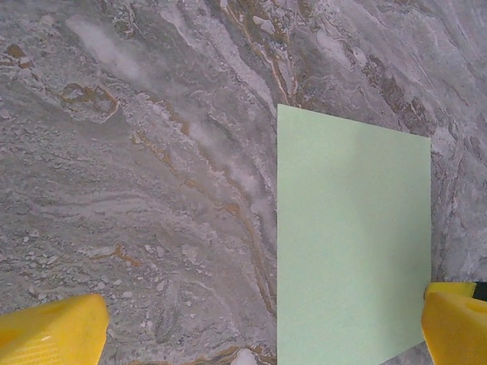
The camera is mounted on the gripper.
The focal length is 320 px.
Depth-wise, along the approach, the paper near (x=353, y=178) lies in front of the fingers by 15.5cm.
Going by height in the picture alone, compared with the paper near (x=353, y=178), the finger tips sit lower.
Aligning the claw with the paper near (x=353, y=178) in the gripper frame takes 7.0cm to the right and 2.2cm down.
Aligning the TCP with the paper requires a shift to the right.
